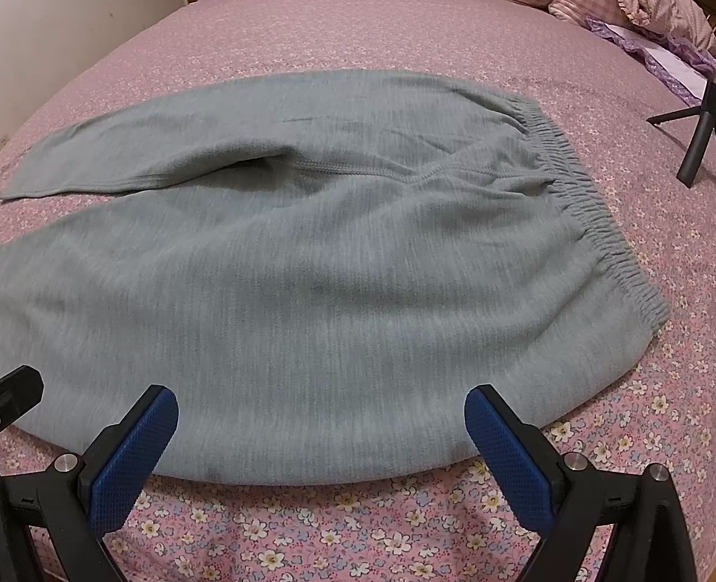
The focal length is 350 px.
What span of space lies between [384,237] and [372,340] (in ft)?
0.191

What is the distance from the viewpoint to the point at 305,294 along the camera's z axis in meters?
0.165

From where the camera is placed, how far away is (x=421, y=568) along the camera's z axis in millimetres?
103

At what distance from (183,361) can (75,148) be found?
0.338m

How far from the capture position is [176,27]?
62.0 centimetres

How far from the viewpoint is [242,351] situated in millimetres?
150

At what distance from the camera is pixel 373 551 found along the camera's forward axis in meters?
0.108

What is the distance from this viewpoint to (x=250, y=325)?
6.15 inches

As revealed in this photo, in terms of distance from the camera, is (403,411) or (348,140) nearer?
(403,411)

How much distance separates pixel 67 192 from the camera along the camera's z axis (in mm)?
233

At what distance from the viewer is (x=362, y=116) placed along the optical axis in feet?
0.844

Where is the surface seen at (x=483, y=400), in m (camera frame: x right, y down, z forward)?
(0.038, 0.032, 0.096)

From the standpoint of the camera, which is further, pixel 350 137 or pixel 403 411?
pixel 350 137

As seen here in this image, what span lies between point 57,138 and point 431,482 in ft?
1.784

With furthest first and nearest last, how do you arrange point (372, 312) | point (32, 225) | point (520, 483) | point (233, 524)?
point (32, 225) > point (372, 312) > point (233, 524) > point (520, 483)

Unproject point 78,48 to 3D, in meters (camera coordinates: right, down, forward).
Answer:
(-1.555, -1.407, 1.140)

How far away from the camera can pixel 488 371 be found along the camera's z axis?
0.144 metres

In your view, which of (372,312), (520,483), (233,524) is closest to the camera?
(520,483)

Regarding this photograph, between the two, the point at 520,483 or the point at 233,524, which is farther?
the point at 233,524

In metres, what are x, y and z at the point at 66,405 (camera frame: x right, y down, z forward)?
(-0.152, 0.062, 0.130)

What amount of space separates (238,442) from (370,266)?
10.2 cm

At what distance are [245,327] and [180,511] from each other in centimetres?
9.2

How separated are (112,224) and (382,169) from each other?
0.627 ft
